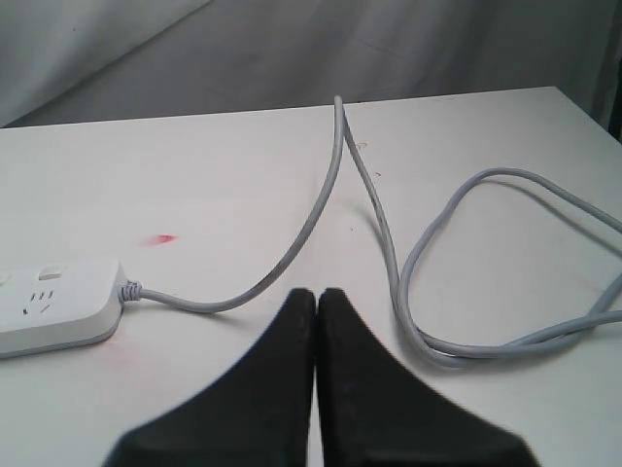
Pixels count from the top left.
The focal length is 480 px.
(1) Q: how far are the fingertips from the power strip at (63, 305)? Give it in centimeters. A rough figure will do. Just the number.
Solution: 28
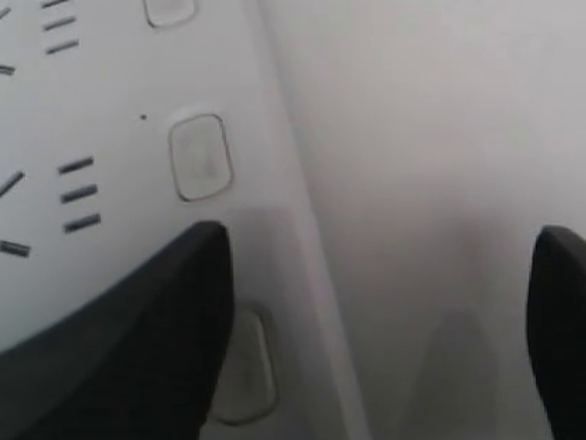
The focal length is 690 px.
(2) Q: how far are the fingertips from the switch at (198, 148)? Give it in centimeters. A rough figure will do. Just the number.
Solution: 5
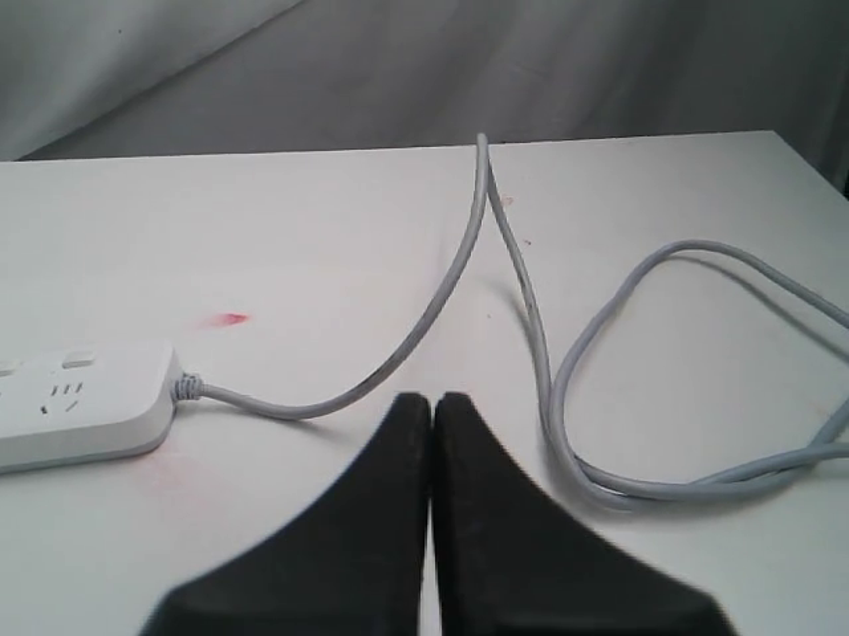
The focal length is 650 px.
(3) Q: how far are the fingertips from the power strip at (98, 403)? Give it in centimeters. A rough figure will do. Just the number.
Solution: 28
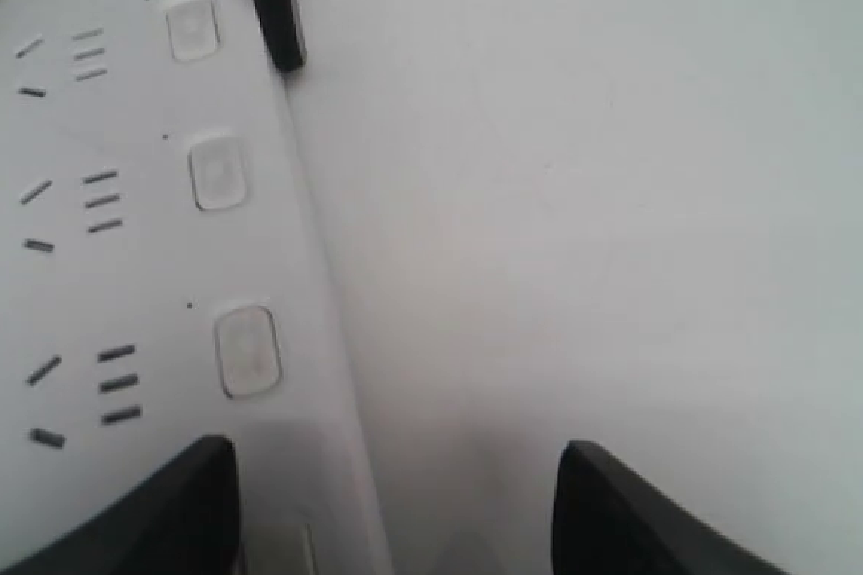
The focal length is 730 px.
(4) Q: how far are the fingertips from the switch at (192, 28)? Give it in centimeters. A rough figure will do. Just the number.
Solution: 13
